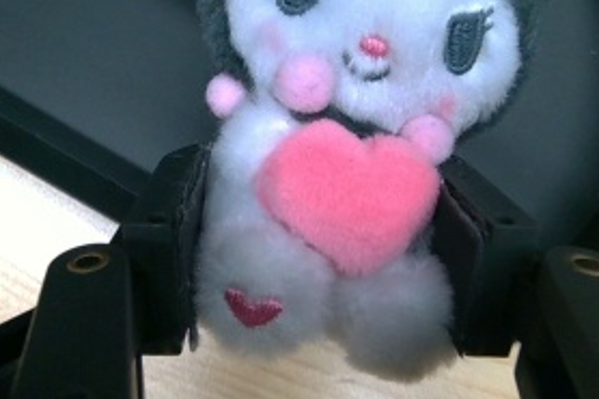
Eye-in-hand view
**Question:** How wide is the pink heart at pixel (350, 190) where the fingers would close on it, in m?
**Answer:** Around 0.026 metres across.

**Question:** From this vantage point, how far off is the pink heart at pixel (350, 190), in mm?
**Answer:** 73 millimetres, roughly.

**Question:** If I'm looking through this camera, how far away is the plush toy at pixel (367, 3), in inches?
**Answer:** 2.8 inches, roughly.

